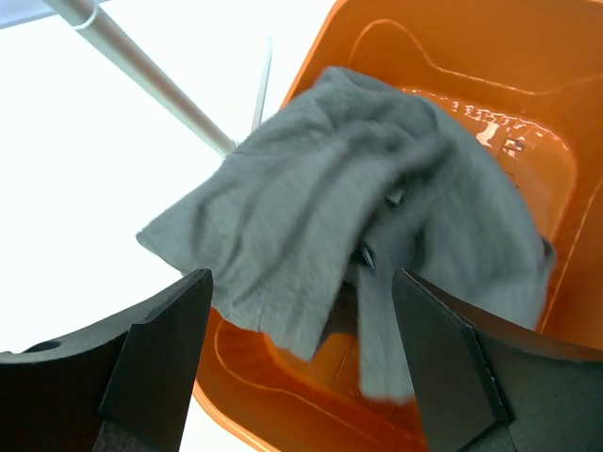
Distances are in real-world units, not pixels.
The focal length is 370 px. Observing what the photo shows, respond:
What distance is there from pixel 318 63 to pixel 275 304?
20.2 cm

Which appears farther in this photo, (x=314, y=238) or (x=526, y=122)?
(x=526, y=122)

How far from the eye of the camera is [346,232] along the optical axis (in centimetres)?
23.0

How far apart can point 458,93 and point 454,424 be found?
1.274 feet

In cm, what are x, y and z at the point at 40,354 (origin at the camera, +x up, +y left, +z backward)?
(-2.3, 4.8, -6.6)

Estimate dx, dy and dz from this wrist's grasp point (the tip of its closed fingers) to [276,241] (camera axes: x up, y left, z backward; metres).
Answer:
(0.012, 0.016, -0.081)

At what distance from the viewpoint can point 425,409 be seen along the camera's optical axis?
0.369 ft

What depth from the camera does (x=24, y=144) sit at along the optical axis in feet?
1.844

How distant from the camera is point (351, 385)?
0.364 metres

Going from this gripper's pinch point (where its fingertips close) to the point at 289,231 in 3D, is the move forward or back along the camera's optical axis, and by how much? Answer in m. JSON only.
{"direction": "forward", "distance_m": 0.083}

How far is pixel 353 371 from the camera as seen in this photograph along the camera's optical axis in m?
0.367

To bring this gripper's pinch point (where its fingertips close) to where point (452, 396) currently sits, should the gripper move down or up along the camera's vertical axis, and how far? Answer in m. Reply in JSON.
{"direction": "down", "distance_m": 0.022}

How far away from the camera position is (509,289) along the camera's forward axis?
0.800 feet

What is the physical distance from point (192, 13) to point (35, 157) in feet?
1.057

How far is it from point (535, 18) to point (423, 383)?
1.031 ft

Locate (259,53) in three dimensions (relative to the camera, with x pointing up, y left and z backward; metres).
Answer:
(0.235, 0.061, -0.487)

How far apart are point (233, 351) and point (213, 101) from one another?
34.8 cm

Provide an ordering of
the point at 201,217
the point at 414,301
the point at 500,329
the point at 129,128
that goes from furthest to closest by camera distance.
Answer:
the point at 129,128 → the point at 201,217 → the point at 414,301 → the point at 500,329

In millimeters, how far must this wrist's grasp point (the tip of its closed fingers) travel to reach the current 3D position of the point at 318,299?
96

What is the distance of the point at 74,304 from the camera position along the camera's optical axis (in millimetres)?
481

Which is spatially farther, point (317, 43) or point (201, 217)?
point (317, 43)

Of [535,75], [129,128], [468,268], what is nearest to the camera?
[468,268]

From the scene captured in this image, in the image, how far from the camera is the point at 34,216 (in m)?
0.527

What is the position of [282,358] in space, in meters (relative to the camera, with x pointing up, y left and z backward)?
(-0.129, 0.023, -0.371)

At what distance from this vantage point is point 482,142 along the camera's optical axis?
1.296 feet

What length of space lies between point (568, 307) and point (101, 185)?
0.559m
